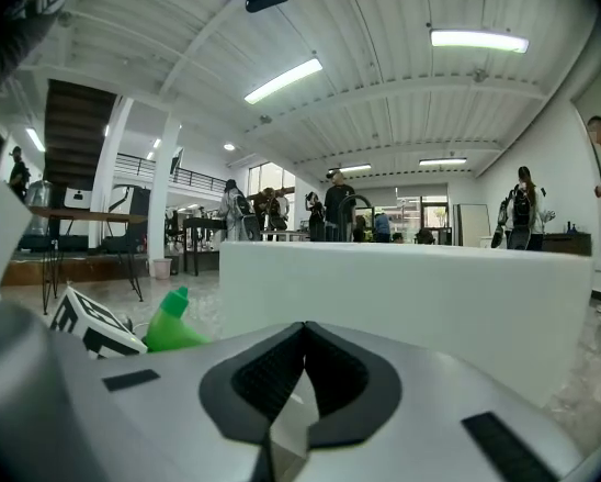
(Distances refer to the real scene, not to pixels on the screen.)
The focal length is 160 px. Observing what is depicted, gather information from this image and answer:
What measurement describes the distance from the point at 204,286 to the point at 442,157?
5807mm

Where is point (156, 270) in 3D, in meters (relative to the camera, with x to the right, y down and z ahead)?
(-2.007, 0.406, 1.883)

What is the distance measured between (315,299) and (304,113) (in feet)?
10.733

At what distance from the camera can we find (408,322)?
17.1 centimetres

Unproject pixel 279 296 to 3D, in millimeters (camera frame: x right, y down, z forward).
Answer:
(-38, 100, 287)

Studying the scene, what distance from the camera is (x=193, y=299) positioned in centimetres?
140.0

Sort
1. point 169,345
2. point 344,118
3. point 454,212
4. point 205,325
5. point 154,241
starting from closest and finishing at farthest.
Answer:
point 169,345 → point 205,325 → point 154,241 → point 344,118 → point 454,212

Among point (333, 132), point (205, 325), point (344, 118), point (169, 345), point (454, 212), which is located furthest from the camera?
point (454, 212)

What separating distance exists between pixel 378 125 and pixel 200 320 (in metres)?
4.168

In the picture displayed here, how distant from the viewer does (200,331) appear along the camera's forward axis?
0.890 metres

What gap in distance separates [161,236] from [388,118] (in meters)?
4.432

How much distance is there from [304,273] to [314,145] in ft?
14.306

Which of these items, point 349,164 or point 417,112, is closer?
point 417,112

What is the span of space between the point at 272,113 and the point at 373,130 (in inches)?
83.30

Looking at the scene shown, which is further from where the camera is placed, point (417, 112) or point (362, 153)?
point (362, 153)

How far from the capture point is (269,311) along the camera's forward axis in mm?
300

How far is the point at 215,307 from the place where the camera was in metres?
1.277

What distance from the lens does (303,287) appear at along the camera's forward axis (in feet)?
0.856

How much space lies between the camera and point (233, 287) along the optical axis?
360mm

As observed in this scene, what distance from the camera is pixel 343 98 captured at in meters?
2.142

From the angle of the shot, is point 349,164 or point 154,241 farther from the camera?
point 349,164

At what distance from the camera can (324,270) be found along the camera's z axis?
242 mm

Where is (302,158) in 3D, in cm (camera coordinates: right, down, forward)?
(4.4, -239.0, 455.9)
